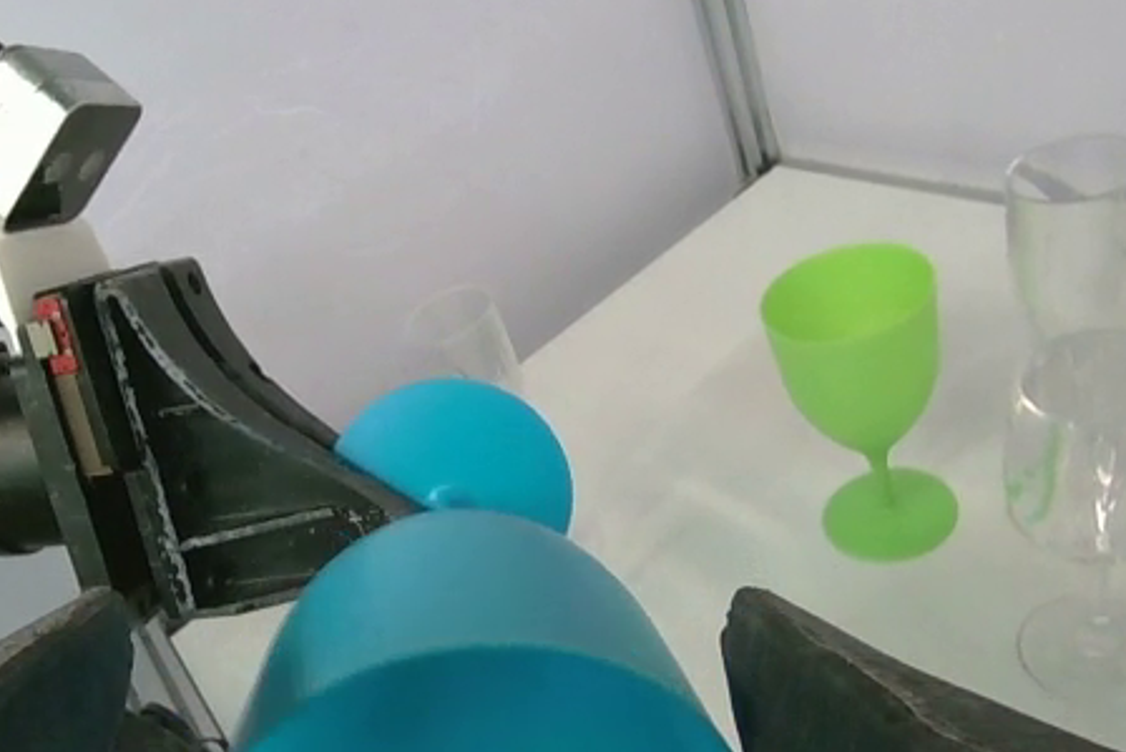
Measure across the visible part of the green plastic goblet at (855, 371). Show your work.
Real span ~ 18.4 cm
Edges: (844, 248), (873, 559)
Span in the image = sqrt((873 - 844)**2 + (559 - 248)**2) = 312 px
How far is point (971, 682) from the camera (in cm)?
49.7
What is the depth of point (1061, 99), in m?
0.696
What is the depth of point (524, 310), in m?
0.936
